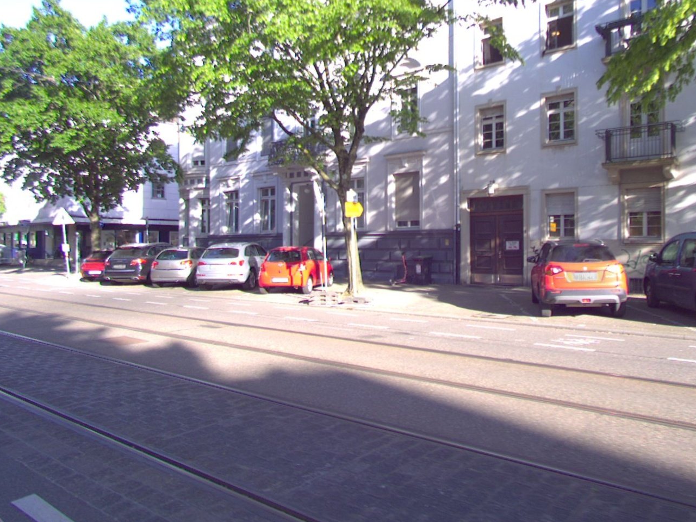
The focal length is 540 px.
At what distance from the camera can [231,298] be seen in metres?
18.6

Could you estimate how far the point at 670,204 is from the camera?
1467 centimetres

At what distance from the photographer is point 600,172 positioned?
1598 cm

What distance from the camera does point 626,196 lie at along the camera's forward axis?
15483 millimetres

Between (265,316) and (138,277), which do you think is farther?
(138,277)

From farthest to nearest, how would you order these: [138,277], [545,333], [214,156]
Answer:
[214,156]
[138,277]
[545,333]

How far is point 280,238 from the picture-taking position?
84.8 ft

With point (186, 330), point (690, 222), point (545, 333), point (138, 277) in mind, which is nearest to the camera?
point (545, 333)

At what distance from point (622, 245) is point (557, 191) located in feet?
8.60

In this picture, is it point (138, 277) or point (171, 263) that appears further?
point (138, 277)

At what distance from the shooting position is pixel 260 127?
67.8 ft

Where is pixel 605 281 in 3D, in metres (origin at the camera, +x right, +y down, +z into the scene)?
(5.12, 0.41, 10.37)

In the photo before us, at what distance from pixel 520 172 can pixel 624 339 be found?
9.63 meters

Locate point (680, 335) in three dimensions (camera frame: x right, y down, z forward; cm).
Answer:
(583, 127, 907)

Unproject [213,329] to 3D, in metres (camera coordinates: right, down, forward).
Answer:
(-2.60, 1.28, 10.98)

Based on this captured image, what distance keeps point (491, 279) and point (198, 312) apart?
9974 mm

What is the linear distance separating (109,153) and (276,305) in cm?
1263

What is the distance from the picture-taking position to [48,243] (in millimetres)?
45055

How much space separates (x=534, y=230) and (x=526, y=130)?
3.30 metres

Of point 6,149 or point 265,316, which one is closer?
point 265,316

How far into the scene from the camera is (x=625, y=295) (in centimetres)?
1026

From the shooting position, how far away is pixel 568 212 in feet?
55.3

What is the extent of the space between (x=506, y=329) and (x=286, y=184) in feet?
53.5
